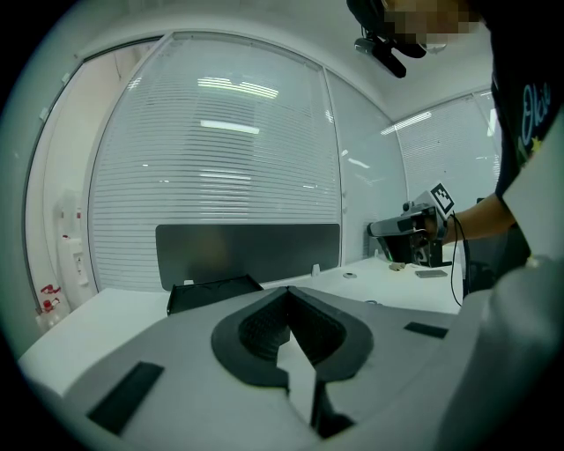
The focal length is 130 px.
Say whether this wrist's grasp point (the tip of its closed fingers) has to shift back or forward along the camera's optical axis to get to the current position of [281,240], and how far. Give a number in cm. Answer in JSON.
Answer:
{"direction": "forward", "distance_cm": 42.6}

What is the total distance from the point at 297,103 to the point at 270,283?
0.968 metres

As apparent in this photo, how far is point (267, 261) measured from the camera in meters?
0.513

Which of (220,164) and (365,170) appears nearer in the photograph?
(220,164)

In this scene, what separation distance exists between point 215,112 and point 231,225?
1.680 ft

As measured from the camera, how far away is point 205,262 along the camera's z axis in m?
0.415

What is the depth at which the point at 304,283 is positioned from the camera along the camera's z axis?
0.537 meters

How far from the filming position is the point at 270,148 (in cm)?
55.6

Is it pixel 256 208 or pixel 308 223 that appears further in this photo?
pixel 308 223

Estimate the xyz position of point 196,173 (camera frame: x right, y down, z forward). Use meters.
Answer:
(-0.328, -0.187, 0.431)

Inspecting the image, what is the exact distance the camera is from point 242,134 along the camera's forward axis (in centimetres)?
50.3

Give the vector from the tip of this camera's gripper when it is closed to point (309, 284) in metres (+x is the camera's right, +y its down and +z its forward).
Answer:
(0.099, 0.208, 0.410)

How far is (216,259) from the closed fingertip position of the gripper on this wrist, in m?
0.413

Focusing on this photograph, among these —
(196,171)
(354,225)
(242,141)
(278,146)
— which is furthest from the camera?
(354,225)

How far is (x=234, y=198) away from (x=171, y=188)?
0.800ft

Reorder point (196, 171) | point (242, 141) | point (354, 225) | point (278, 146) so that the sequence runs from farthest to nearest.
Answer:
point (354, 225), point (278, 146), point (242, 141), point (196, 171)

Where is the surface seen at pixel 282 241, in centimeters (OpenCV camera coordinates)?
(-0.7, 7.9, 53.8)

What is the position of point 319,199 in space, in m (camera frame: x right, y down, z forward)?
(0.182, -0.119, 0.665)

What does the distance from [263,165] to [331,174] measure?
1.289ft

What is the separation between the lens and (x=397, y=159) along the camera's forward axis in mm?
1175

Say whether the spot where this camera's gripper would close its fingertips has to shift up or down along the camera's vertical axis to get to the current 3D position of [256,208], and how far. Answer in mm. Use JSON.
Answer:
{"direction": "up", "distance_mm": 111}

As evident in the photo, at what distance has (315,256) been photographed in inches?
24.18

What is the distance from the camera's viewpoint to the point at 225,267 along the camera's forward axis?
0.444 metres

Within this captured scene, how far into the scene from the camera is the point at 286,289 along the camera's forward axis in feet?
0.333

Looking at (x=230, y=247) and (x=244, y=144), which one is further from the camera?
(x=244, y=144)

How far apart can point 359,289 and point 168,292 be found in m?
0.725
